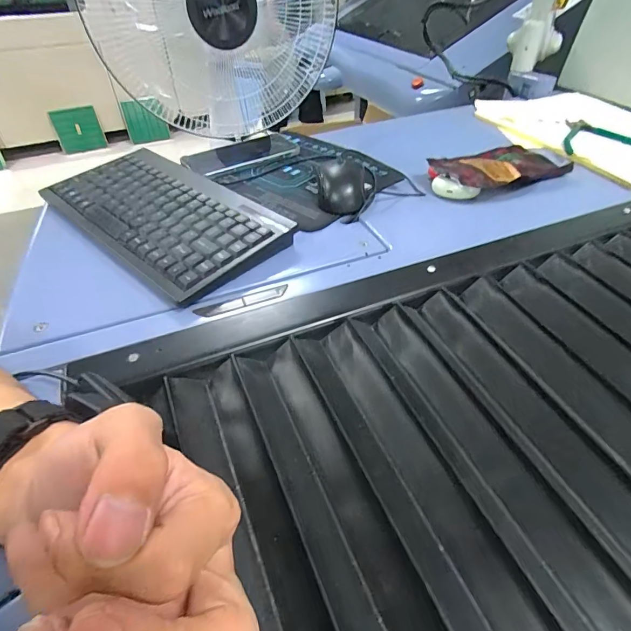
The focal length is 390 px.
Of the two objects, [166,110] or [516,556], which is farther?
[166,110]

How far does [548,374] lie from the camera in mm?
320

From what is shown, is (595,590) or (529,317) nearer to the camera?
(595,590)

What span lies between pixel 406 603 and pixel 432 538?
39mm

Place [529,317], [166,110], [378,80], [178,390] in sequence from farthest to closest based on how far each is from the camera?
[378,80] > [166,110] > [529,317] > [178,390]

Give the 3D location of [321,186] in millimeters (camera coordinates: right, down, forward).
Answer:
(7, -159, 489)

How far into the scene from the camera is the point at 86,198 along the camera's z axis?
447 mm

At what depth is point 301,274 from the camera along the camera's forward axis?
38.3 centimetres

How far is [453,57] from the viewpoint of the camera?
147.5cm

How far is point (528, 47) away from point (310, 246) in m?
0.657

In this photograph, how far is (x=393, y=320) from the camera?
344 millimetres

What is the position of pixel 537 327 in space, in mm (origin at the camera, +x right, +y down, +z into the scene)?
(191, 10, 339)

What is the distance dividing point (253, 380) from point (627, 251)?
1.325 ft

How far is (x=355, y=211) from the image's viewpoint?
459 millimetres

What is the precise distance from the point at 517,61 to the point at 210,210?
0.703 metres

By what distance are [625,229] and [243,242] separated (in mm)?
421

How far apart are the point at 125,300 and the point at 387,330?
232 mm

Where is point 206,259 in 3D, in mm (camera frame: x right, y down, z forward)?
(-100, -51, 361)

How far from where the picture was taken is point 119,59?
155.6cm

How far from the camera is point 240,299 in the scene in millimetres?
356

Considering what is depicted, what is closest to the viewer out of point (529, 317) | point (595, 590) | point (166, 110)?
point (595, 590)

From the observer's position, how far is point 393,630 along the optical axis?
0.674ft

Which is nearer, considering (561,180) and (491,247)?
(491,247)
